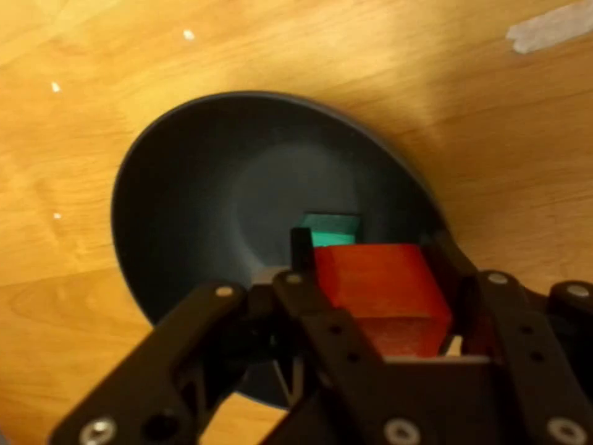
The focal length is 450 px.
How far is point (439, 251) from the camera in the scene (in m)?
0.152

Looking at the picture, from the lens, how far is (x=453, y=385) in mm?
90

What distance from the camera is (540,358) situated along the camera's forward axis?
0.294 ft

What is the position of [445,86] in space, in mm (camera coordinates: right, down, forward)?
(70, -64, 214)

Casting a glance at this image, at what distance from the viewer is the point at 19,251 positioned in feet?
1.216

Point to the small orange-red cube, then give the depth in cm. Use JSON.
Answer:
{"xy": [386, 287], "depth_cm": 14.3}

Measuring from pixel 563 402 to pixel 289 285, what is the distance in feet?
0.217

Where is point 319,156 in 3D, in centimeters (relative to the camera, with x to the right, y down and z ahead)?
(1.2, -3.6, 24.3)

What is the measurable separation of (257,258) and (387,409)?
0.215 metres

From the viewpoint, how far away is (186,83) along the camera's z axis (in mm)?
257

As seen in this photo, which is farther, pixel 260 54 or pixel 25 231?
pixel 25 231

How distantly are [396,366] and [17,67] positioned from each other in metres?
0.311

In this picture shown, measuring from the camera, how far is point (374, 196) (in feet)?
0.792

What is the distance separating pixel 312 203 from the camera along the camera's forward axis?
0.257 metres

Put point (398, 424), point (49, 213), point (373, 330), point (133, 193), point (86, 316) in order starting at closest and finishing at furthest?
point (398, 424) < point (373, 330) < point (133, 193) < point (49, 213) < point (86, 316)

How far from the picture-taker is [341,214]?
25.4cm

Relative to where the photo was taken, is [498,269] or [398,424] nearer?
[398,424]

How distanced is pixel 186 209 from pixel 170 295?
5.2 cm
